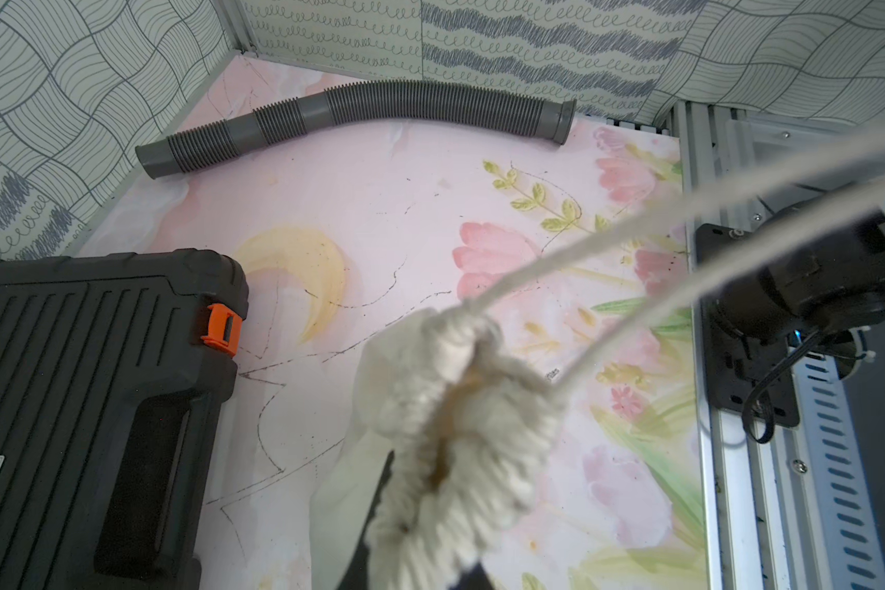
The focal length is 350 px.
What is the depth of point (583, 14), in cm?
46.1
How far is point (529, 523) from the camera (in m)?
0.295
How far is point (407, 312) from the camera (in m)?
0.382
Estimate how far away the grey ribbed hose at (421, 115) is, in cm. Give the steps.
Actual span ~ 52.5 cm
Endpoints: (166, 137), (575, 103)
Span in the image = sqrt((575 - 166)**2 + (137 - 103)**2) = 410 px
Depth = focal length * actual span / span in the image = 350 * 52.5 / 410 = 44.8 cm
